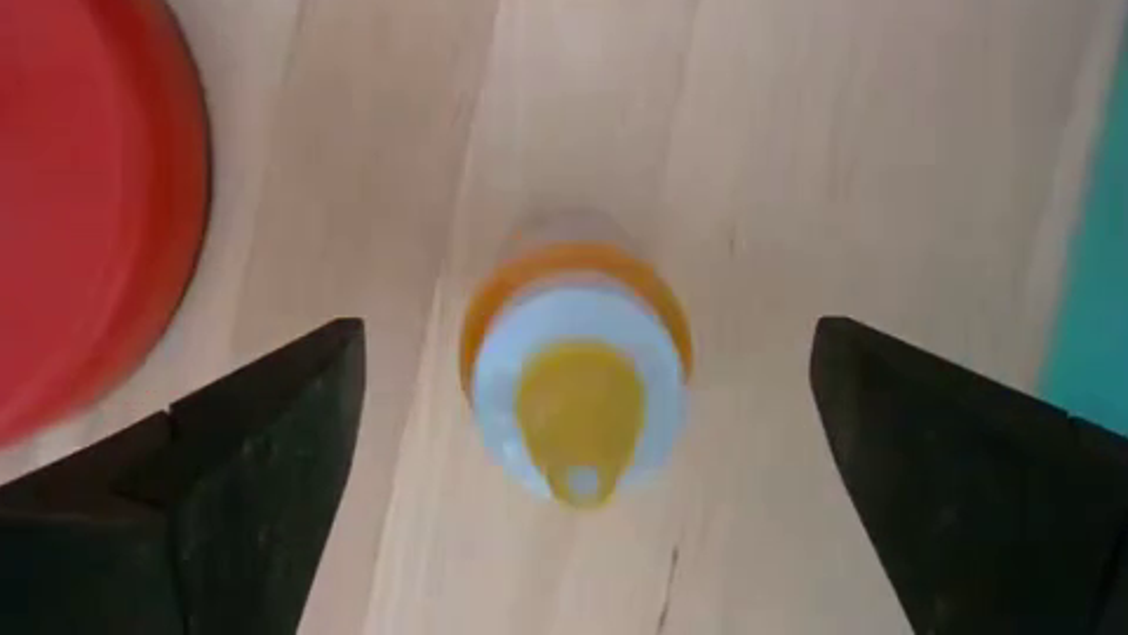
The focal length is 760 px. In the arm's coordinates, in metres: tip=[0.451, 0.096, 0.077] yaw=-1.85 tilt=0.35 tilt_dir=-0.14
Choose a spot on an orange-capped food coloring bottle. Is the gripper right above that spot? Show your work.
Orange-capped food coloring bottle: pixel (576, 375)
Going straight down, the gripper lands at: (599, 352)
Gap right in the image ≈ -0.004 m
Gap up in the image ≈ 0.003 m
Image right, in the arm's axes = (cos(yaw), sin(yaw)) = (cos(-1.85), sin(-1.85)) = (-0.276, -0.961)
Image up, in the arm's axes = (-sin(yaw), cos(yaw)) = (0.961, -0.276)
Move = gap right × image right + gap up × image up = -0.004 × (-0.276, -0.961) + 0.003 × (0.961, -0.276) = (0.004, 0.003) m
New position = tip + move = (0.451, 0.096) + (0.004, 0.003) = (0.455, 0.099) m
Distance to move = √(0.004² + 0.003²) = 0.005 m
Lined up (within 0.02 m)? 0.005 < 0.02, so yes
